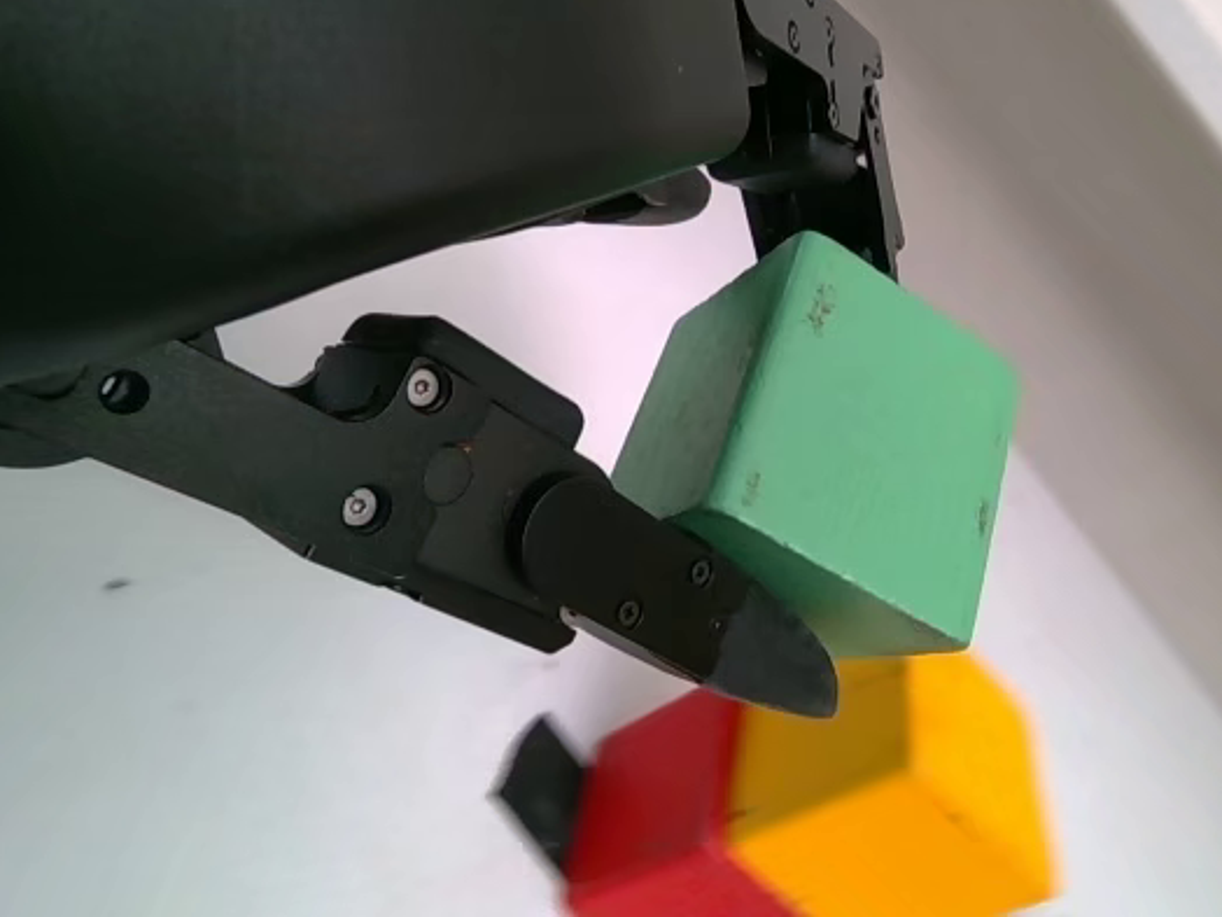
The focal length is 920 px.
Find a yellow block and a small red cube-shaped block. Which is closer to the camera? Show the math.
Yellow block: pixel (892, 810), depth: about 16.7 cm
Small red cube-shaped block: pixel (649, 857), depth: about 19.1 cm
Compare the depths: 16.7 < 19.1
Answer: yellow block
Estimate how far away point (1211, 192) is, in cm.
55.2
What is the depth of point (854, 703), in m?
0.181
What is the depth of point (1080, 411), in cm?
63.8
